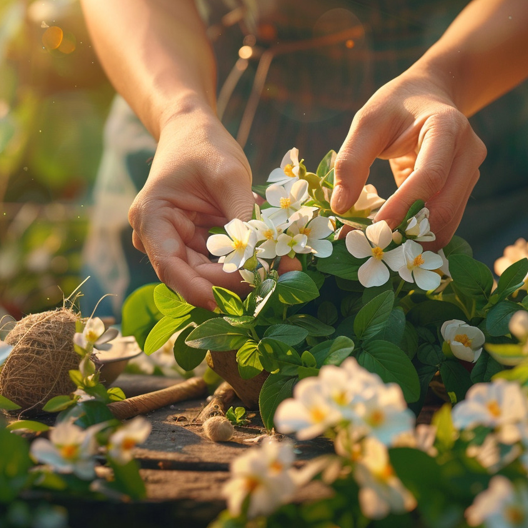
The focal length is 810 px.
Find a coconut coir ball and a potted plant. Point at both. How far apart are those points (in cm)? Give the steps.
Coconut coir ball: pixel (40, 359), depth ≈ 69.7 cm
Potted plant: pixel (341, 299), depth ≈ 69.3 cm
Difference in the image plane ≈ 26.4 cm
Depth difference = 69.7 − 69.3 = 0.4 cm
Straight-line distance = √(difference in the image plane² + depth difference²) = √(26.4² + 0.4²) = 26.4 cm
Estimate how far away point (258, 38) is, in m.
1.138
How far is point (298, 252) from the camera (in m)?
0.639
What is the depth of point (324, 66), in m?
1.127
